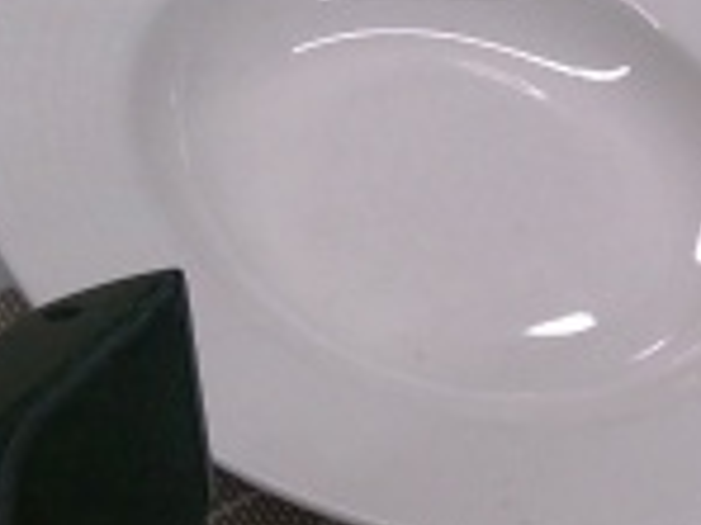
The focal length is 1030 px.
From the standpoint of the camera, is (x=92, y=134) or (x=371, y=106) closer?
(x=92, y=134)

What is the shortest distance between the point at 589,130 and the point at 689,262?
2.01 inches

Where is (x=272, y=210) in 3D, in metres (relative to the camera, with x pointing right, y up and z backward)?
(-0.016, 0.011, -0.238)

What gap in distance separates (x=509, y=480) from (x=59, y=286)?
0.08m

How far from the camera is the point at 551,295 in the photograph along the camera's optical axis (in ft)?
0.79

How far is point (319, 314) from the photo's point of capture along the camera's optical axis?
0.22m

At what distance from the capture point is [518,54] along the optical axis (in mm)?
289

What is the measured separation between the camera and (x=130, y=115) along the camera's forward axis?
22.3 cm

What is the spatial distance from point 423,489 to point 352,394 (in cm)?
2.5

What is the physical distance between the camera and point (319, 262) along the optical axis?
0.764 ft

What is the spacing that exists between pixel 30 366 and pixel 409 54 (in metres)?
0.22

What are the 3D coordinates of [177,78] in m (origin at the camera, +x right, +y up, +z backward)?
(-0.036, 0.041, -0.243)

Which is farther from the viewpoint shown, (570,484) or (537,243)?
(537,243)

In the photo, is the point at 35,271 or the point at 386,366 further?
the point at 386,366

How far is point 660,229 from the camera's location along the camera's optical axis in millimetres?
257

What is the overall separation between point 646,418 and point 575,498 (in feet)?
0.11

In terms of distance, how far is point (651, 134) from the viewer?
0.28 m

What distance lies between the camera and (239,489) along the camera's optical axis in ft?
0.67

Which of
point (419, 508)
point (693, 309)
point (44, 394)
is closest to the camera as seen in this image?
point (44, 394)

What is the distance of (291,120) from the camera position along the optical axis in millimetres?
257

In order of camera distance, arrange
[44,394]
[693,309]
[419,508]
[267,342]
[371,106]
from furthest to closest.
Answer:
[371,106], [693,309], [267,342], [419,508], [44,394]

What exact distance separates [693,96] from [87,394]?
23.4 cm

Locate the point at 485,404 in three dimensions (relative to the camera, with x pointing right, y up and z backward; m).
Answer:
(0.027, -0.029, -0.206)
